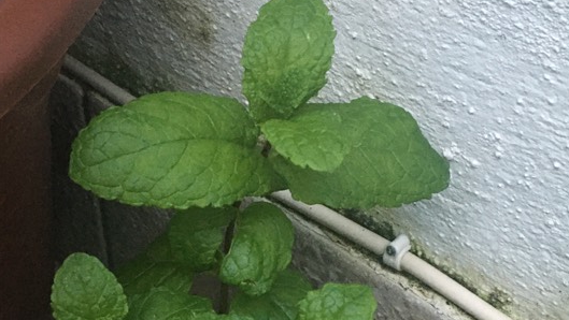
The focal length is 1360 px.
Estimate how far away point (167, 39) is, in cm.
57.0
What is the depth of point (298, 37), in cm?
44.2
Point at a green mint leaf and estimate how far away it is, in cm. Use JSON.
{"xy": [173, 154], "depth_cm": 44.6}
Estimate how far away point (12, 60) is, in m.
0.43
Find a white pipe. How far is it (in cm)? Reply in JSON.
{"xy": [356, 236], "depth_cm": 54.2}
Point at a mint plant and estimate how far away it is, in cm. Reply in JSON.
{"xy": [240, 297], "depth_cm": 47.9}
